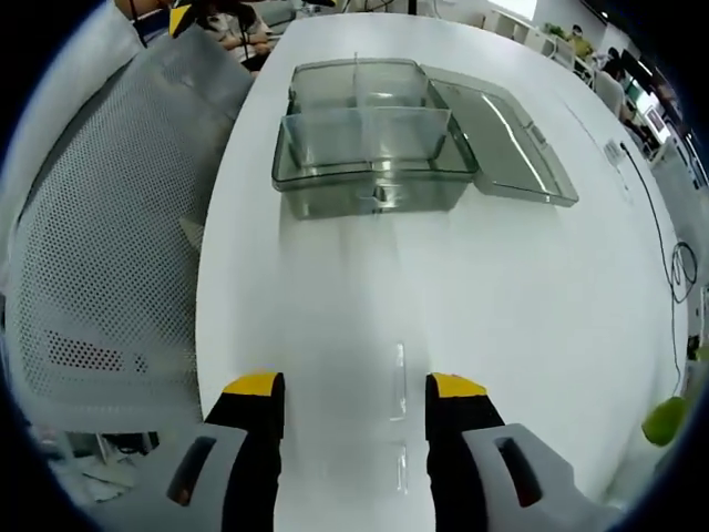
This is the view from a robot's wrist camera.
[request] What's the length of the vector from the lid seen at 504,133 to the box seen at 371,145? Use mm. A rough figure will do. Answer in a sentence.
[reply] distance from the lid seen at 504,133 to the box seen at 371,145 is roughly 126 millimeters
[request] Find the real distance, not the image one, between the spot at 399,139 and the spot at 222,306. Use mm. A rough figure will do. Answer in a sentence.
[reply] The Euclidean distance from the spot at 399,139 to the spot at 222,306 measures 172 millimeters.
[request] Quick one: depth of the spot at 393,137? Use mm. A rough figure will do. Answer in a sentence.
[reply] The distance from the camera to the spot at 393,137 is 147 millimeters.
